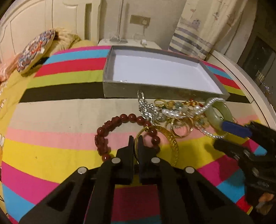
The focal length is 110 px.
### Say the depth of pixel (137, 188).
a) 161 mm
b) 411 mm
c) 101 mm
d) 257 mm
c

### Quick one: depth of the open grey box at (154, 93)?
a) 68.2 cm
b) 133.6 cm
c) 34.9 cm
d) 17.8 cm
d

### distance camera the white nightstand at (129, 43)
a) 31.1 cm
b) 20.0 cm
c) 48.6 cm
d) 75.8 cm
d

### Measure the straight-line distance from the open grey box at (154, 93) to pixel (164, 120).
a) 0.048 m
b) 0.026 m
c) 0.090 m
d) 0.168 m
a

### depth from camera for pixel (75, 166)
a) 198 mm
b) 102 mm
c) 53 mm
b

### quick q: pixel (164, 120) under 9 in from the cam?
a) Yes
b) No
a

